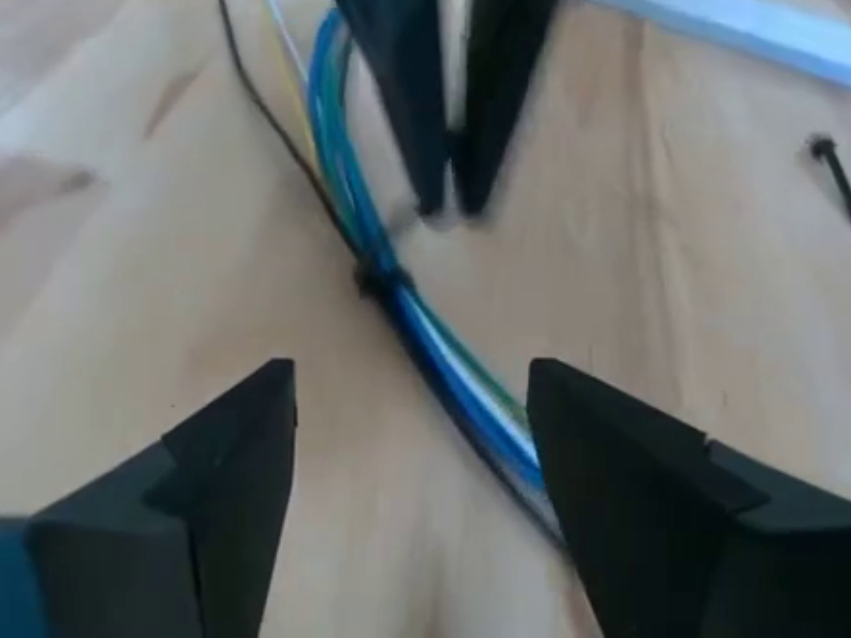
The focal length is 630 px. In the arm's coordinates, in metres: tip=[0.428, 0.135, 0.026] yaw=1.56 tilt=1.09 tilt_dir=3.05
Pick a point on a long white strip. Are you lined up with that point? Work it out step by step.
Long white strip: pixel (690, 4)
Going straight down, the gripper lands at: (379, 495)
Offset right in the image: about 0.175 m
Offset up in the image: about 0.281 m
Image right, in the arm's axes = (cos(yaw), sin(yaw)) = (cos(1.56), sin(1.56)) = (0.011, 1.000)
Image up, in the arm's axes = (-sin(yaw), cos(yaw)) = (-1.000, 0.011)
Move = offset right * image right + offset up * image up = 0.175 * (0.011, 1.000) + 0.281 * (-1.000, 0.011) = (-0.279, 0.178) m
New position = tip + move = (0.428, 0.135) + (-0.279, 0.178) = (0.149, 0.313) m
Distance to move = sqrt((-0.279)^2 + 0.178^2) = 0.331 m
Lined up (within 0.02 m)? 0.331 >= 0.02, so no
